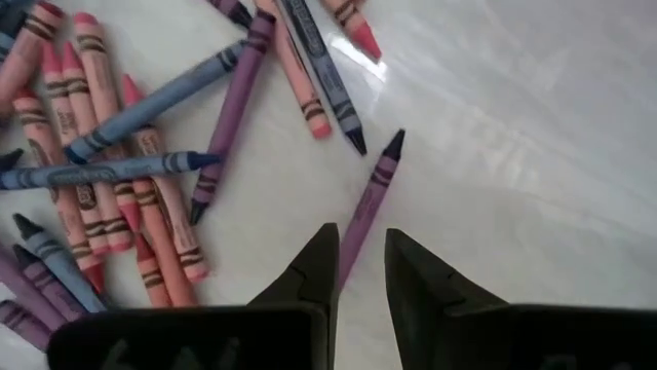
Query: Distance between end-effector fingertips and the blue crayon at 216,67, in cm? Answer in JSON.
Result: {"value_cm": 8.9}
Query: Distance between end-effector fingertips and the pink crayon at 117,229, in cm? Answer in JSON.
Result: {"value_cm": 10.7}
